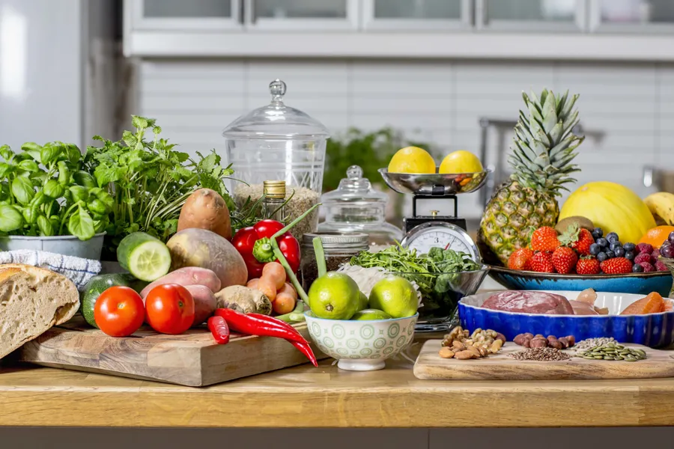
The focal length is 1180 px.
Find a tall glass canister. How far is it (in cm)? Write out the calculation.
Location: (279, 156)
Edges: (269, 85), (309, 230)
Span in the image = √((309 − 269)² + (230 − 85)²) = 150 px
Physical span ≈ 22.6 cm
Distance = focal length × physical span ÷ span in the image = 1180 × 22.6 ÷ 150 = 177.8 cm
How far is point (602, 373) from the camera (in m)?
1.30
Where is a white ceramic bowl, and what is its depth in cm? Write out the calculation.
Location: (361, 340)
Edges: (311, 338), (412, 340)
Span in the image = √((412 − 311)² + (340 − 338)²) = 101 px
Physical span ≈ 11.3 cm
Distance = focal length × physical span ÷ span in the image = 1180 × 11.3 ÷ 101 = 132.0 cm
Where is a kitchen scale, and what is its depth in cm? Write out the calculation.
Location: (435, 221)
Edges: (415, 173), (478, 262)
Span in the image = √((478 − 415)² + (262 − 173)²) = 109 px
Physical span ≈ 15.1 cm
Distance = focal length × physical span ÷ span in the image = 1180 × 15.1 ÷ 109 = 163.5 cm
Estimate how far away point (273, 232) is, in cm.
154.2
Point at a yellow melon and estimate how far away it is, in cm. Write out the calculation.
Location: (610, 209)
Edges: (569, 196), (654, 224)
Span in the image = √((654 − 569)² + (224 − 196)²) = 89 px
Physical span ≈ 13.5 cm
Distance = focal length × physical span ÷ span in the image = 1180 × 13.5 ÷ 89 = 179.0 cm
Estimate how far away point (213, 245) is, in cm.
146.5
